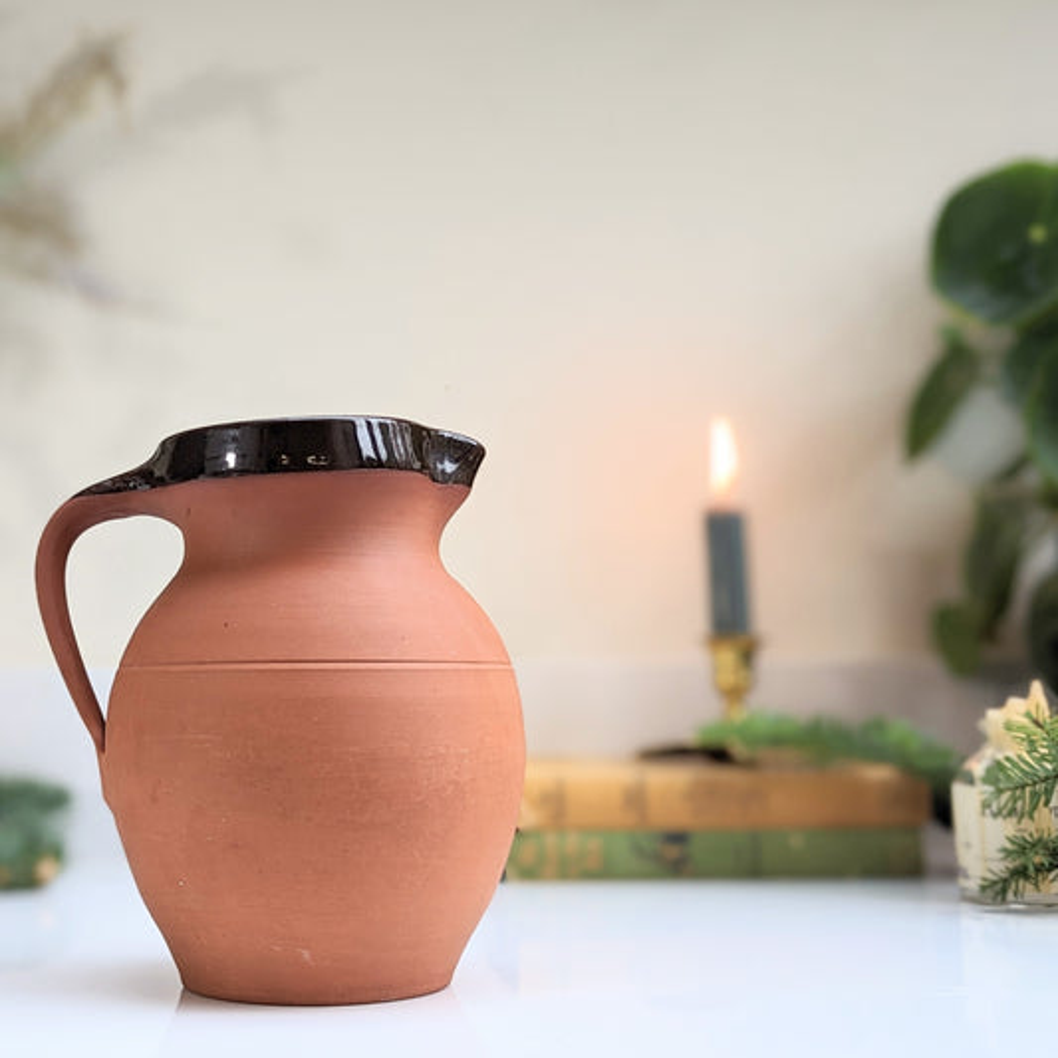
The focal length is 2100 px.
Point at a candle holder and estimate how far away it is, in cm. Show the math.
Position in the image: (733, 669)
Opposite edges: (733, 636), (733, 719)
Span in pixels = 719 - 636 = 83 px
Actual span ≈ 4.0 cm
Depth = focal length · actual span / span in pixels = 2100 · 4.0 / 83 = 101.2 cm
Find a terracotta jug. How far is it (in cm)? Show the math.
Position in the image: (304, 711)
Opposite edges: (268, 421), (340, 1001)
Span in pixels = √((340 - 268)² + (1001 - 421)²) = 584 px
Actual span ≈ 18.2 cm
Depth = focal length · actual span / span in pixels = 2100 · 18.2 / 584 = 65.4 cm
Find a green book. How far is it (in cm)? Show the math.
Position in the image: (717, 852)
Opposite edges: (511, 856), (920, 852)
Span in pixels = √((920 - 511)² + (856 - 852)²) = 409 px
Actual span ≈ 18.2 cm
Depth = focal length · actual span / span in pixels = 2100 · 18.2 / 409 = 93.4 cm
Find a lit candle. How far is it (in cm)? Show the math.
Position in the image: (725, 538)
Opposite edges: (719, 419), (731, 634)
Span in pixels = √((731 - 719)² + (634 - 419)²) = 215 px
Actual span ≈ 10.5 cm
Depth = focal length · actual span / span in pixels = 2100 · 10.5 / 215 = 102.6 cm
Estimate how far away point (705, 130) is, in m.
1.098
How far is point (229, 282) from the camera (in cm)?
100.4
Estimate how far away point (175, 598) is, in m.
0.673
